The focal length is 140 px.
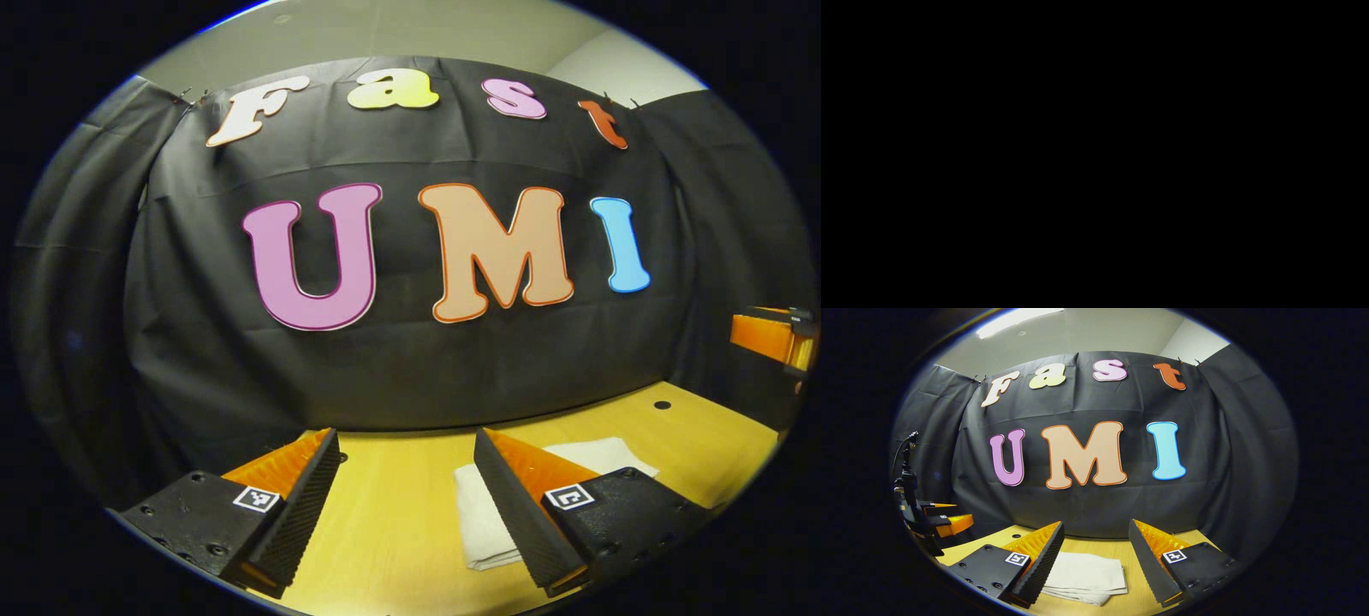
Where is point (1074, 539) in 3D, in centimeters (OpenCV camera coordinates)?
(-11.6, 44.9, 62.6)

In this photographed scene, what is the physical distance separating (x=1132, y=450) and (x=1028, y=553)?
55.4 centimetres

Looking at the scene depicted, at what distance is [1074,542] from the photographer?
593 mm

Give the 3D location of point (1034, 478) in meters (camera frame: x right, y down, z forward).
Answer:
(-0.306, 0.077, 0.640)

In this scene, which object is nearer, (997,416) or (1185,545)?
(1185,545)

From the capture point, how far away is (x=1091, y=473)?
1.921 ft

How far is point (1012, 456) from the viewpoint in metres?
0.659

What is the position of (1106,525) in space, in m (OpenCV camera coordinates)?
(0.052, 0.330, 0.604)

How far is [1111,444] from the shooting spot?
0.571 metres

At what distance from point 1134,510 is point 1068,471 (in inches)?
13.90

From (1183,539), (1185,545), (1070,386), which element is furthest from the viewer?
(1070,386)

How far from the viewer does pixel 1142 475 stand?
555 mm

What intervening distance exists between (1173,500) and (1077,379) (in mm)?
825

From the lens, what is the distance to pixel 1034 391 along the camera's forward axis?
62.8cm

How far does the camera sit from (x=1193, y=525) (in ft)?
1.665

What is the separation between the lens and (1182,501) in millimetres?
511

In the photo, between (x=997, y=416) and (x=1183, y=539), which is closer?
(x=1183, y=539)

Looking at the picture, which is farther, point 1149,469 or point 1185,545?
point 1149,469

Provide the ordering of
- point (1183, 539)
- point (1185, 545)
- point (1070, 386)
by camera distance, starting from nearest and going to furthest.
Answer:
point (1185, 545), point (1183, 539), point (1070, 386)

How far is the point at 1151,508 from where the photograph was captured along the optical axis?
0.543 m

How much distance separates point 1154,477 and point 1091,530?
0.426 m

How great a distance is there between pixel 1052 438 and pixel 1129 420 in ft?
1.168

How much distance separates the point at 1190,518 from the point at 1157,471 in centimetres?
34.1
